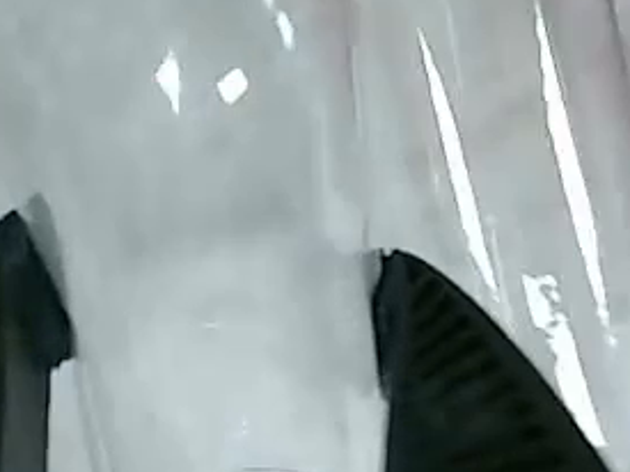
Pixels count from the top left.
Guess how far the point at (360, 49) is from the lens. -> about 19.2 cm
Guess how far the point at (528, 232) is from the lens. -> about 20.5 cm
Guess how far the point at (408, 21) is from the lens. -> about 19.2 cm
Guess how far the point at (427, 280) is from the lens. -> about 12.7 cm
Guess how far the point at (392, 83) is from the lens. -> about 19.5 cm
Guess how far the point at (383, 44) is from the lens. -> about 19.2 cm
